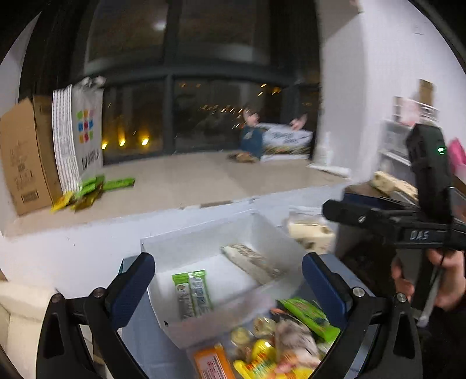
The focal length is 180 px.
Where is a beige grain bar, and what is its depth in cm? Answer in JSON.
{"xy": [250, 262], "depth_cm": 38.8}
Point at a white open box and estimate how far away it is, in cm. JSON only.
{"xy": [163, 241], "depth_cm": 35.9}
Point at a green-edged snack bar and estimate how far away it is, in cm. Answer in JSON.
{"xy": [193, 293], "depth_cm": 33.6}
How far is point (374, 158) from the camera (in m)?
0.631
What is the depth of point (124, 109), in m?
0.683
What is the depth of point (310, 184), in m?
0.590
